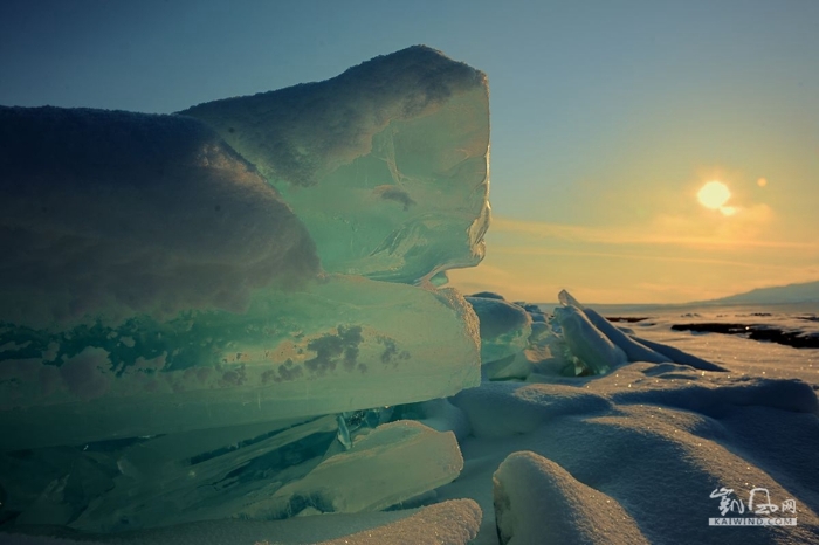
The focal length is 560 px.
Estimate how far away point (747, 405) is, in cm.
220.6
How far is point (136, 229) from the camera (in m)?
1.217
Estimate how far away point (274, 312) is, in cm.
143.9
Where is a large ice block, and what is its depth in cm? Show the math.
Pixel: (374, 160)
Edges: (183, 111), (487, 200)
Span in pixels = √((487 - 183)² + (200 - 111)²) = 317 px
Real span ≈ 94.4 cm
Depth = focal length × real span / span in pixels = 560 × 94.4 / 317 = 166.8 cm
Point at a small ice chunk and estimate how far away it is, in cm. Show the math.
Pixel: (371, 474)
Edges: (240, 514), (455, 446)
Span in pixels = √((455 - 240)² + (514 - 446)²) = 225 px
Real span ≈ 65.4 cm
Depth = focal length × real span / span in pixels = 560 × 65.4 / 225 = 162.8 cm
